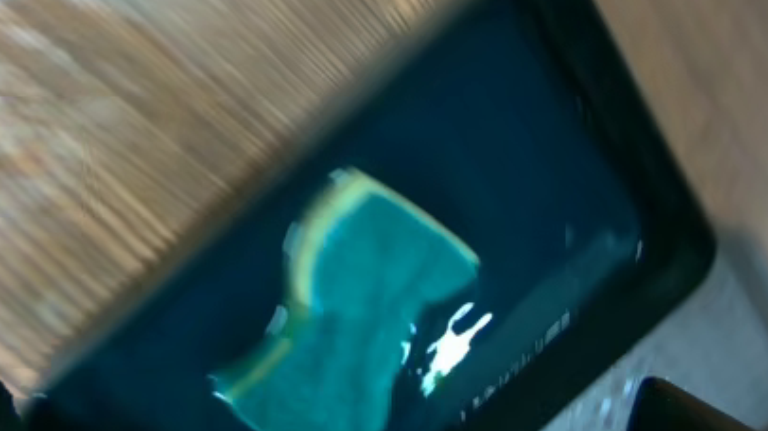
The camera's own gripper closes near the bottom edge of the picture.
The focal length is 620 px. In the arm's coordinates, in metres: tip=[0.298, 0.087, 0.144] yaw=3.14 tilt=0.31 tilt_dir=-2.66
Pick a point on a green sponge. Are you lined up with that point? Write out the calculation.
Green sponge: pixel (381, 263)
Going straight down, the gripper lands at: (210, 160)
Offset right in the image ≈ 0.061 m
Offset up in the image ≈ -0.038 m
Image right, in the arm's axes = (cos(yaw), sin(yaw)) = (cos(3.14), sin(3.14)) = (-1.000, 0.002)
Image up, in the arm's axes = (-sin(yaw), cos(yaw)) = (-0.002, -1.000)
Move = offset right × image right + offset up × image up = 0.061 × (-1.000, 0.002) + (-0.038) × (-0.002, -1.000) = (-0.061, 0.038) m
Target = tip + move = (0.298, 0.087) + (-0.061, 0.038) = (0.237, 0.125) m
Distance to move = √((-0.061)² + 0.038²) = 0.072 m
Lined up (within 0.02 m)? 0.072 ≥ 0.02, so no
